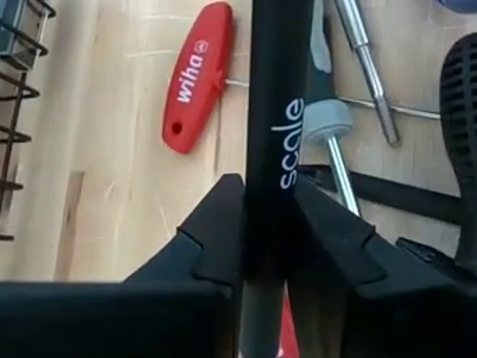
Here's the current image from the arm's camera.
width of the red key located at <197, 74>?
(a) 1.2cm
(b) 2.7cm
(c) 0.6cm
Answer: (b)
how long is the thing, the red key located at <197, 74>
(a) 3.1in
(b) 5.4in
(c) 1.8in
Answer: (a)
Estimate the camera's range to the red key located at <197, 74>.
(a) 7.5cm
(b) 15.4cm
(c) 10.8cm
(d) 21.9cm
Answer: (d)
